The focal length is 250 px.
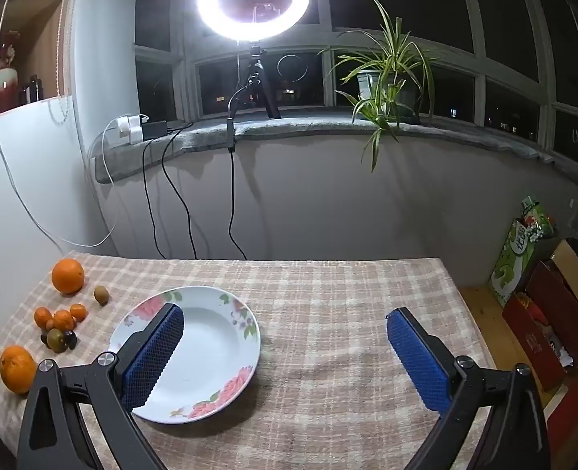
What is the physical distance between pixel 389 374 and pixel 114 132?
86.5cm

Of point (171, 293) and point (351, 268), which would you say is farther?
point (351, 268)

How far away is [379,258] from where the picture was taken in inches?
22.83

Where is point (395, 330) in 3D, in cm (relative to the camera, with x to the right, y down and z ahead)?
(5.0, 4.5, 10.2)

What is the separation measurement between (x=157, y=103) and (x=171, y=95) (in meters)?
0.124

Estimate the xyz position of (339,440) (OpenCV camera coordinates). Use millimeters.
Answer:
(44, 174, 152)

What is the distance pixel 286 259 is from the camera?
0.599 m

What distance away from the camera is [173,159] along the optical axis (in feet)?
1.599

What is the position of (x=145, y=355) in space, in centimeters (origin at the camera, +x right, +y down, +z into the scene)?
(-5.0, 4.2, 6.8)

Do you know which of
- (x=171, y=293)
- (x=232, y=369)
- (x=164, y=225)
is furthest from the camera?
(x=164, y=225)

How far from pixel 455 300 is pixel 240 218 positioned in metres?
0.458

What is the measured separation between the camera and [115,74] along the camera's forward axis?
1.707ft

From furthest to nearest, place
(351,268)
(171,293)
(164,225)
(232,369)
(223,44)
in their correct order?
(223,44) > (164,225) > (351,268) > (171,293) > (232,369)

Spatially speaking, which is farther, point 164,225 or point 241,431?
point 164,225

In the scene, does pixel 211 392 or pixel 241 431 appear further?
pixel 211 392

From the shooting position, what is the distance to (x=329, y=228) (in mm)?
550

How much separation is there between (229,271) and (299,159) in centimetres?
25.7

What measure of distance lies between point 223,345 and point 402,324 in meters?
0.210

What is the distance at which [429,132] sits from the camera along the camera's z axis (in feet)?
1.352

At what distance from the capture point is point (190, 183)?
1.699 ft

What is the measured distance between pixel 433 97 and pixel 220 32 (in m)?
0.491

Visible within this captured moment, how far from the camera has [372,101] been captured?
32.8 centimetres

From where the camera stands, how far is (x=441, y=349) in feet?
0.234
